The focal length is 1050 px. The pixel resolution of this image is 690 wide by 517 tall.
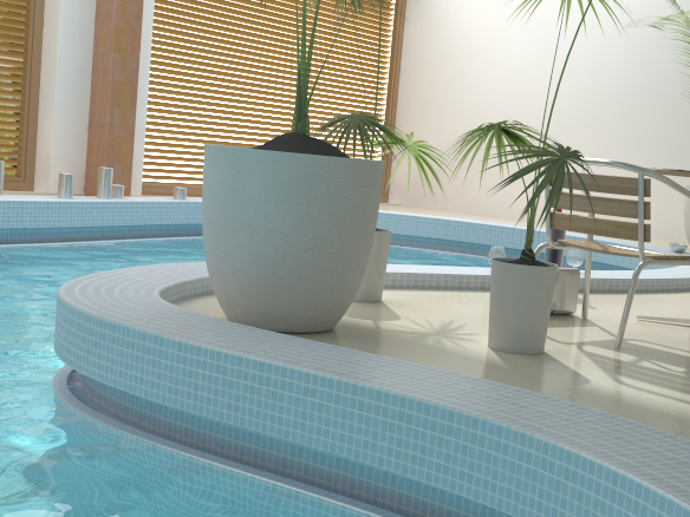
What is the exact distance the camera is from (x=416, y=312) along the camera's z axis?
456cm

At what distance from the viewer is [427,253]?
10210 mm

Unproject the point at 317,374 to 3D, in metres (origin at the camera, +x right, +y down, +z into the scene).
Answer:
(-0.07, 0.31, 2.80)

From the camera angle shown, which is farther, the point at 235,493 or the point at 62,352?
the point at 62,352

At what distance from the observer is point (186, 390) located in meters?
3.10

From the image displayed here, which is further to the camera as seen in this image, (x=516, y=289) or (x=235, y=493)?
(x=516, y=289)

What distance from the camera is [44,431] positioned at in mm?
3263

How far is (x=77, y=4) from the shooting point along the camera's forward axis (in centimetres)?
977

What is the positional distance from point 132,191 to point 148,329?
751 cm

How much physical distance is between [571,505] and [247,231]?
69.1 inches

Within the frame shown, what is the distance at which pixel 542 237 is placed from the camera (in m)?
9.87

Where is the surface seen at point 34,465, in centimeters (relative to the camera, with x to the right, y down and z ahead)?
(-84, 56, 293)

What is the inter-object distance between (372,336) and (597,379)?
868 millimetres

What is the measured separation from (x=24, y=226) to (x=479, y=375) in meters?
5.42

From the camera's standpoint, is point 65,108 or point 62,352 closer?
point 62,352

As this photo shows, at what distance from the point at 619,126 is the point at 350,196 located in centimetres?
888

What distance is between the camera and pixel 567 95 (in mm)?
12295

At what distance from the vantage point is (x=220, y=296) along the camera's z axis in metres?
3.83

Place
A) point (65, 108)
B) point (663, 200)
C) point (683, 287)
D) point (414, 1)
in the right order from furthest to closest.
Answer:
1. point (414, 1)
2. point (663, 200)
3. point (65, 108)
4. point (683, 287)

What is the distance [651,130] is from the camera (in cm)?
1162

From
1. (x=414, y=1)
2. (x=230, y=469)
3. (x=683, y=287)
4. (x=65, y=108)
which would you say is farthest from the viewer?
(x=414, y=1)

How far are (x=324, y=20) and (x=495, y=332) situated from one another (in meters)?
9.78

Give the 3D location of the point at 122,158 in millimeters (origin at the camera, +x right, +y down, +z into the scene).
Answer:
(-2061, -930, 10014)
